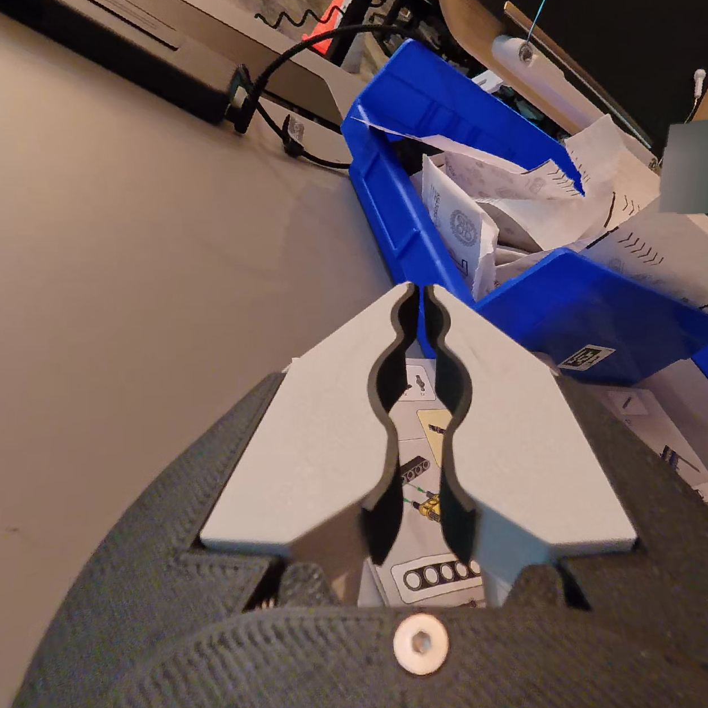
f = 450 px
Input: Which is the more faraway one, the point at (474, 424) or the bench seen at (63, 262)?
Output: bench seen at (63, 262)
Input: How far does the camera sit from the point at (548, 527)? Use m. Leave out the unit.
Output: 0.064
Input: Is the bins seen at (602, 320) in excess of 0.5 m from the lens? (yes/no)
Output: no
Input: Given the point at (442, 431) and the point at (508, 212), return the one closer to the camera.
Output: point at (442, 431)
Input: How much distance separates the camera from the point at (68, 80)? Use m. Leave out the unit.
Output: 0.255
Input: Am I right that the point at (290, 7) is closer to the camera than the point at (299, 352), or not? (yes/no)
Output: no
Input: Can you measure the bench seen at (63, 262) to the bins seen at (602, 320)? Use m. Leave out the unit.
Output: 0.262
